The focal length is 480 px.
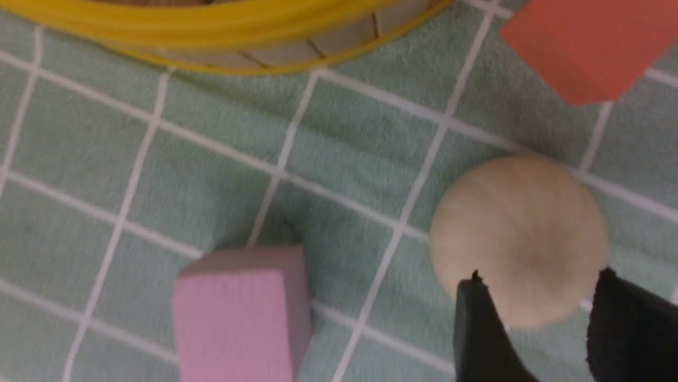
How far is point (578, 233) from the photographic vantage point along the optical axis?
14.4cm

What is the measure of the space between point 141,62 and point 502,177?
135mm

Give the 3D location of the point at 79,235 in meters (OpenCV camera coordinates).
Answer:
(-0.104, 0.018, 0.197)

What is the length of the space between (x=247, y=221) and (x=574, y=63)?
0.117m

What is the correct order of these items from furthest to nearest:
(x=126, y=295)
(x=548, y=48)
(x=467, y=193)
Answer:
(x=126, y=295), (x=467, y=193), (x=548, y=48)

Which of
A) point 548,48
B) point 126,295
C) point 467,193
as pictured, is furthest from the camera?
point 126,295

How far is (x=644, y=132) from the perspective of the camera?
14.9 cm

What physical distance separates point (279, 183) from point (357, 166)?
0.094 ft

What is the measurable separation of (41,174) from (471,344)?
0.609ft

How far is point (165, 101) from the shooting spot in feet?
0.602

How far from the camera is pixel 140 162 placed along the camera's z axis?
18.8 centimetres

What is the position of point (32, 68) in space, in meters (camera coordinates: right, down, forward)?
(-0.120, -0.048, 0.194)

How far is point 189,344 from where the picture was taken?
0.139 m

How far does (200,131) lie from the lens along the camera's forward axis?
0.181 metres

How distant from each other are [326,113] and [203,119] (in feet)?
0.154

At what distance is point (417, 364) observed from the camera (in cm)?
16.6

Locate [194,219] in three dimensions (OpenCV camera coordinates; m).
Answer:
(-0.054, 0.011, 0.183)

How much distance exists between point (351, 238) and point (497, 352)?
0.089 metres

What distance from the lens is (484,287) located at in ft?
0.342

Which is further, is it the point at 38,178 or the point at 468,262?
the point at 38,178

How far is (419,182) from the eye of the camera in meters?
0.163

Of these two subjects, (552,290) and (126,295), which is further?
(126,295)

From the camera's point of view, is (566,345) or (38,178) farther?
(38,178)
